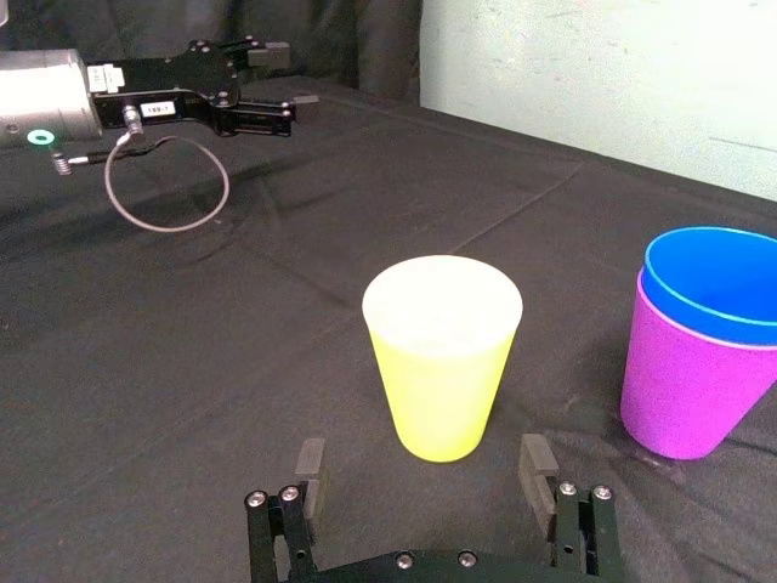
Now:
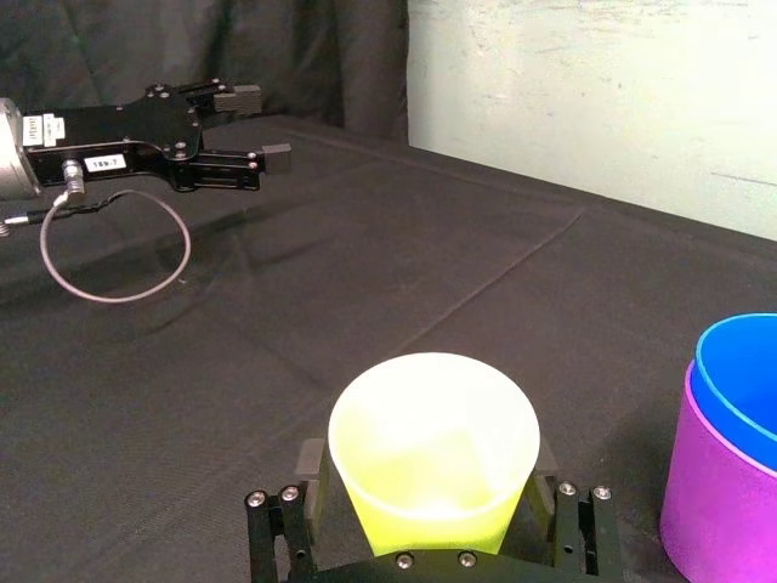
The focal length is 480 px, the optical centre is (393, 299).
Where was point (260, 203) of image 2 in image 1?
[283, 156]
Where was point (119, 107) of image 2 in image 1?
[167, 59]
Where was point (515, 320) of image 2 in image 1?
[513, 256]
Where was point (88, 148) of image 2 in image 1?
[143, 95]
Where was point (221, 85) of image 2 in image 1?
[254, 42]
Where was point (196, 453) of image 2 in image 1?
[242, 353]
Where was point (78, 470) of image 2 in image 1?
[145, 364]
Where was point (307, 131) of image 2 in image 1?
[324, 91]
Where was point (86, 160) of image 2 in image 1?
[142, 106]
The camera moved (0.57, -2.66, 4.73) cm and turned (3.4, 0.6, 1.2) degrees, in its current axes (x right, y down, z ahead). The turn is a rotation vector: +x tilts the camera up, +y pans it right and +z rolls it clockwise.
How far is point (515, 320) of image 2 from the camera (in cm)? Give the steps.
Match in image 1: (513, 256)
Lens distortion: small
Without the rotation = (513, 256) rotated by (-3.4, -0.6, -1.2) degrees = (507, 282)
Parallax in y = 282 - 320 = -38 px
Pixels from centre = 282 - 299 = -17 px
Depth = (focal length × move down - pixels from centre × move ahead) / parallax = (480 × (-2.66) - (-17) × 4.73) / (-38) = (-1276.8 - (-80.41)) / (-38) = -1196.39 / (-38) = 31.5 cm
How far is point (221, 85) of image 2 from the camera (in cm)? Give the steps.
Match in image 1: (254, 42)
Lens distortion: small
Without the rotation = (254, 42) rotated by (-3.4, -0.6, -1.2) degrees = (248, 80)
Parallax in x = 248 - 221 = 27 px
Pixels from centre = 248 - 393 = -145 px
Depth = (focal length × move right - pixels from centre × move ahead) / parallax = (480 × 0.57 - (-145) × 4.73) / 27 = (273.6 - (-685.85)) / 27 = 959.45 / 27 = 35.5 cm
